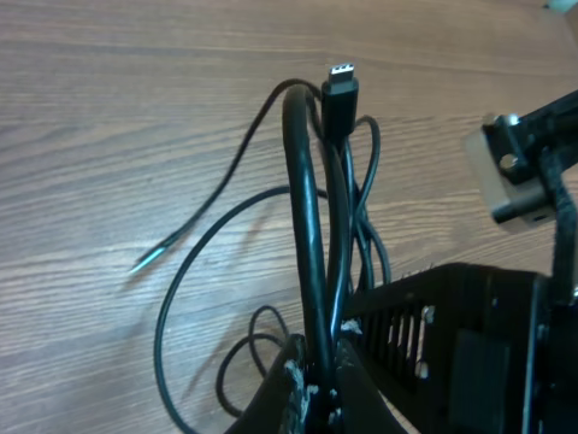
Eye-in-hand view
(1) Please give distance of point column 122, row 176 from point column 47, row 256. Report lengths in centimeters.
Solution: Somewhere around 9.2 centimeters.
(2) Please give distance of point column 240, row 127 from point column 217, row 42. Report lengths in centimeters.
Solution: Somewhere around 11.1 centimeters.
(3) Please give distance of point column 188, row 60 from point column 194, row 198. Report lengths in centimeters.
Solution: Somewhere around 16.3 centimeters.
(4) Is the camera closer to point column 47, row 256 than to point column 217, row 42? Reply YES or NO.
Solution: YES.
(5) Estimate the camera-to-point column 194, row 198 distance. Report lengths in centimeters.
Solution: Roughly 40.1 centimeters.
